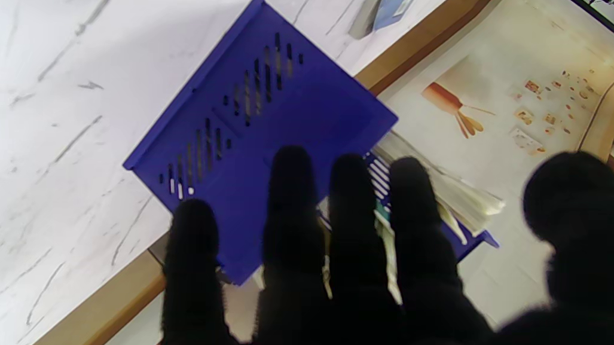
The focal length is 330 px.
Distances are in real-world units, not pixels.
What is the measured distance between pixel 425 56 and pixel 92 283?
25.47 inches

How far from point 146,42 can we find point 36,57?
0.06 m

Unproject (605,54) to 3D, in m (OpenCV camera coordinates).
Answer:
(0.548, -0.217, 0.593)

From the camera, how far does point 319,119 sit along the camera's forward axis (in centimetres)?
21.7

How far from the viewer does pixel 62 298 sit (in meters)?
0.38

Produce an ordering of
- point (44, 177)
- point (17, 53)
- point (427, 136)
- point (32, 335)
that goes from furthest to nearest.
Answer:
1. point (427, 136)
2. point (32, 335)
3. point (44, 177)
4. point (17, 53)

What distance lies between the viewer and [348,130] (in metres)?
0.21

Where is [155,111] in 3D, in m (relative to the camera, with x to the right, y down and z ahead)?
(-0.119, -0.048, 0.259)

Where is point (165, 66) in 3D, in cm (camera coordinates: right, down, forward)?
(-9.8, -7.3, 23.0)

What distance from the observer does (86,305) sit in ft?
1.46

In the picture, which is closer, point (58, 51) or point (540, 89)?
point (58, 51)

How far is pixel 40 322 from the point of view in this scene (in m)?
0.38

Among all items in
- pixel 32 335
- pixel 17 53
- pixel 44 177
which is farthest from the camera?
pixel 32 335

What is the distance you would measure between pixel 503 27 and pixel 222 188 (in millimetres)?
649

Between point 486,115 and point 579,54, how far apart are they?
216 millimetres

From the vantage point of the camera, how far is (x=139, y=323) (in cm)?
47.2

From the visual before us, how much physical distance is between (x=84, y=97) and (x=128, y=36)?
0.04 metres

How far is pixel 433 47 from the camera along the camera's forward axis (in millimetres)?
621

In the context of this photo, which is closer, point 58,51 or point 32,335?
point 58,51

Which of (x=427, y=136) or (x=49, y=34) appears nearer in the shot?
(x=49, y=34)

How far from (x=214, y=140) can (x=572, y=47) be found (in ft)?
2.31

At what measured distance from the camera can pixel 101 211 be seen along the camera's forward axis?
0.30 meters

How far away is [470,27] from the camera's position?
626 mm
